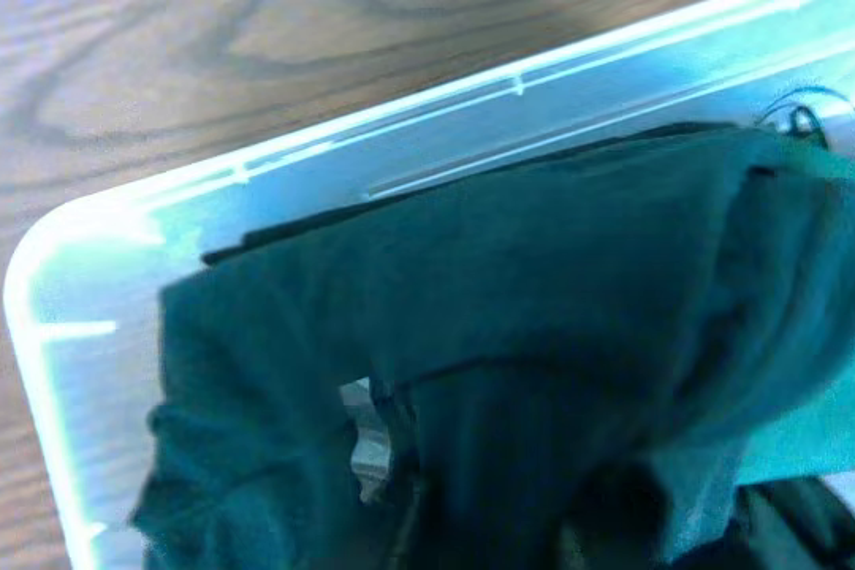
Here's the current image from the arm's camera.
I need to move sideways to line up with the dark green garment at (594, 306), and the move is 1.3in right.
Measured along the approach axis, the fingertips are short of the dark green garment at (594, 306) by 2.1in.
